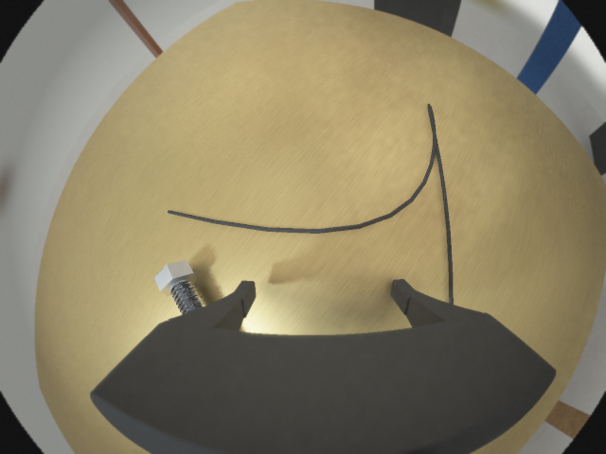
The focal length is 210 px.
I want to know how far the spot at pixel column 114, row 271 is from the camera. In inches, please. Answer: 7.2 inches
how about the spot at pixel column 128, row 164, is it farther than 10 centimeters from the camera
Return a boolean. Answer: True
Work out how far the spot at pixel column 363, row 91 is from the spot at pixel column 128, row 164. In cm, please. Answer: 30.8 centimeters
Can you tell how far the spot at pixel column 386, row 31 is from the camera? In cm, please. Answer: 19.9 centimeters
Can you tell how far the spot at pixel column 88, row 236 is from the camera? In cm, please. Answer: 21.0 centimeters
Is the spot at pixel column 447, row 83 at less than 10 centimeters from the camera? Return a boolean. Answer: False
